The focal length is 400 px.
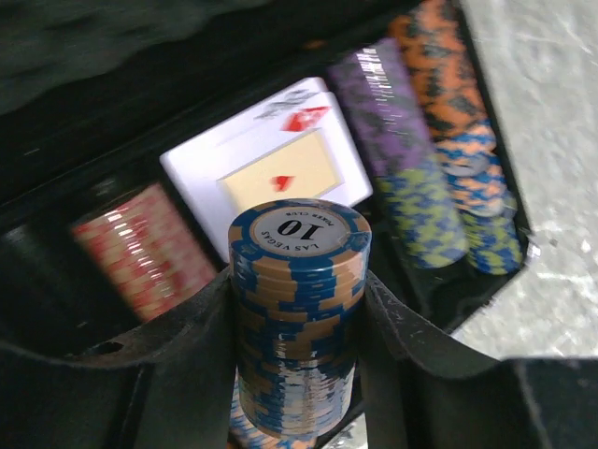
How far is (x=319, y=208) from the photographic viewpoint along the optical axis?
0.408 ft

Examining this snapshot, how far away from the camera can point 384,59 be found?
20.4 cm

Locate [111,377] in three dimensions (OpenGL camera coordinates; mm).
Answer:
(-24, -20, -53)

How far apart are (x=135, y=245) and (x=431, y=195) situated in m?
0.16

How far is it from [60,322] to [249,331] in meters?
0.13

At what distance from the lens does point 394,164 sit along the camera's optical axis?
22.2cm

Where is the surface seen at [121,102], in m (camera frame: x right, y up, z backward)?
(-0.071, 0.049, -0.166)

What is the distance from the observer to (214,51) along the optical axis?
0.18 m

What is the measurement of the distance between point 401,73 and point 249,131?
0.09m

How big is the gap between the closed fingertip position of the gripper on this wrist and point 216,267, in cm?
7.2

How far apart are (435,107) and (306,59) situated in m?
0.08

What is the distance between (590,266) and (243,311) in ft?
1.32

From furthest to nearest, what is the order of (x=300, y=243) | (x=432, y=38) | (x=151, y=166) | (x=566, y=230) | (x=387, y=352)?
1. (x=566, y=230)
2. (x=432, y=38)
3. (x=151, y=166)
4. (x=300, y=243)
5. (x=387, y=352)

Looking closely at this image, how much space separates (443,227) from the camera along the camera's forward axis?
23.6 cm

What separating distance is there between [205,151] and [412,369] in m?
0.16

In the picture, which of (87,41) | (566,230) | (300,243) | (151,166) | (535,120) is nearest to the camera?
(300,243)

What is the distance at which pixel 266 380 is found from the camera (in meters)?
0.12

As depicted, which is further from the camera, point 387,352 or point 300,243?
point 300,243

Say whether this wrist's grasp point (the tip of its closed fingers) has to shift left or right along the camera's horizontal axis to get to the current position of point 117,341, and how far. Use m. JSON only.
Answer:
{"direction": "left", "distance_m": 0.038}

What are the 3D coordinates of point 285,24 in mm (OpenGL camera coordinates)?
(-6, 92, -186)

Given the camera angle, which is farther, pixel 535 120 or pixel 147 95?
pixel 535 120

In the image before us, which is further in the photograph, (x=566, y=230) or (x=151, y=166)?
(x=566, y=230)

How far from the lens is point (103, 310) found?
8.10 inches

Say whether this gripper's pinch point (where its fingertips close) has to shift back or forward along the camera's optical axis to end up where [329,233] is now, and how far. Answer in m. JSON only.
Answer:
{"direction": "back", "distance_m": 0.038}

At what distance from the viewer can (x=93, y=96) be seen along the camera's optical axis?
160 mm

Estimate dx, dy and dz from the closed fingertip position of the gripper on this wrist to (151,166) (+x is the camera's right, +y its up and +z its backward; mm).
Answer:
(-69, 45, -39)

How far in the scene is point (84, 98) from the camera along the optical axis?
0.522 ft
